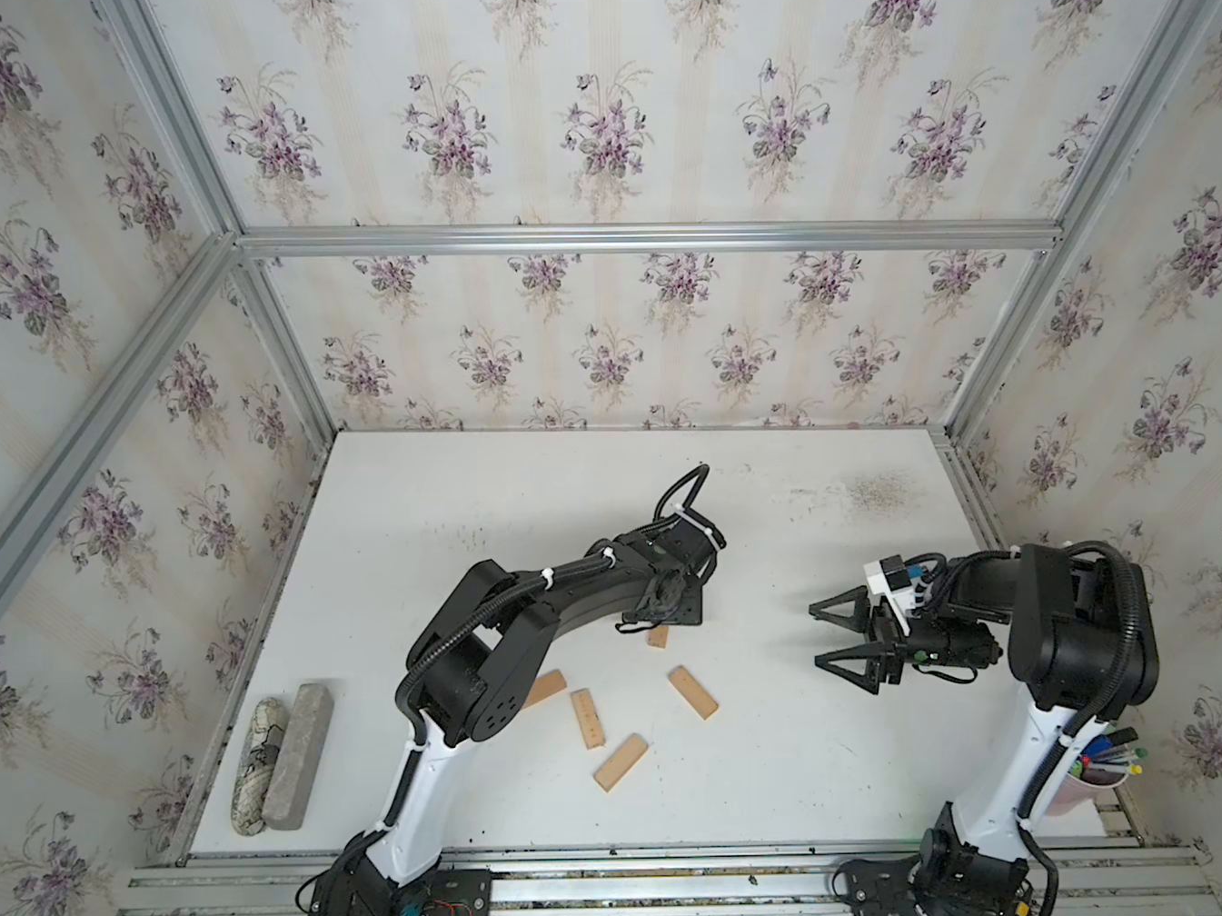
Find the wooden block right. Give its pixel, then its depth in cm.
(690, 688), 91.3 cm
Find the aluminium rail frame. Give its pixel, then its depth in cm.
(1107, 902), 75.4 cm
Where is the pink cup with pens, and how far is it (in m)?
(1104, 761), 0.768 m
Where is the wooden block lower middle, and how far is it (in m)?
(591, 726), 0.873 m
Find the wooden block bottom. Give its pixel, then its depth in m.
(611, 772), 0.837 m
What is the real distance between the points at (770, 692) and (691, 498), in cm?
30.5
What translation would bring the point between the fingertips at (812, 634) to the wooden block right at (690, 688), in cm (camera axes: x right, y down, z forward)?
-14.8, 8.8, 6.8
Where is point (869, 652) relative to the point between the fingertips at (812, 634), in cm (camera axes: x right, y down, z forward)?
4.5, 0.5, -7.5
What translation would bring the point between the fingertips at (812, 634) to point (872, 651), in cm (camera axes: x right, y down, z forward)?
4.9, 0.3, -7.5
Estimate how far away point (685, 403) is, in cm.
123.7
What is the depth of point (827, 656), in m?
0.793
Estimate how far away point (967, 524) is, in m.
1.109
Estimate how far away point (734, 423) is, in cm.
127.1
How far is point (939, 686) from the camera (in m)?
0.794
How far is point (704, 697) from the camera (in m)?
0.903
